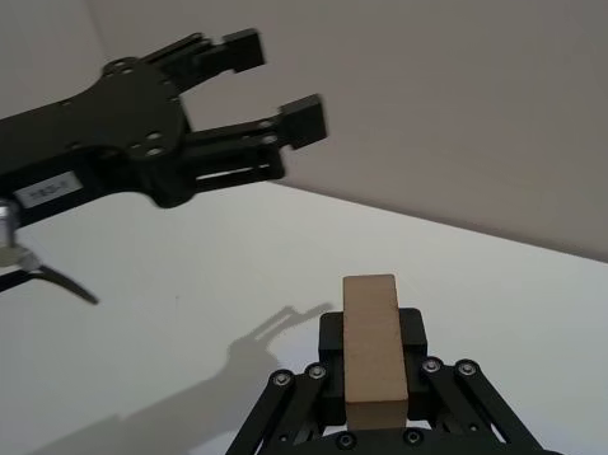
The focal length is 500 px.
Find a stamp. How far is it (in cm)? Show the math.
Location: (369, 350)
Edges: (343, 352), (403, 350)
Size in the image = √((403 − 343)² + (352 − 350)²) = 60 px
True size ≈ 1.8 cm
Depth = focal length × true size ÷ size in the image = 500 × 1.8 ÷ 60 = 15.0 cm
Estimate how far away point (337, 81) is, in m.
0.483
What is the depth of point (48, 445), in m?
0.334
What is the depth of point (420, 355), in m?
0.151
